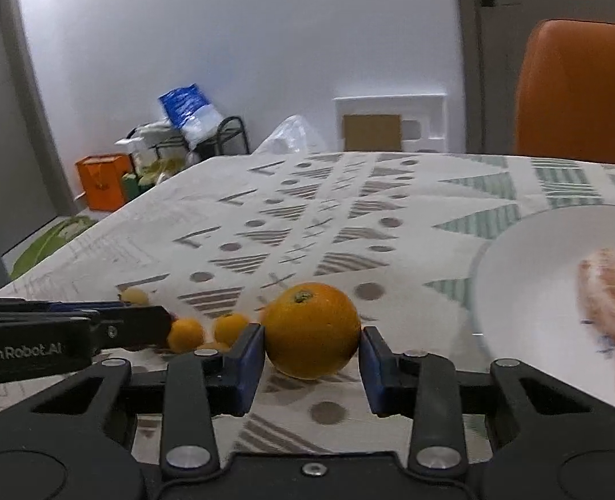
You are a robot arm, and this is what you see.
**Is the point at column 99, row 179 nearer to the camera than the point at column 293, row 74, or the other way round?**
point at column 293, row 74

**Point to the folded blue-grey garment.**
not in this picture

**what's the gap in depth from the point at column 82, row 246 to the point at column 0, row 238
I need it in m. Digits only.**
1.70

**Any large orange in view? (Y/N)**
Y

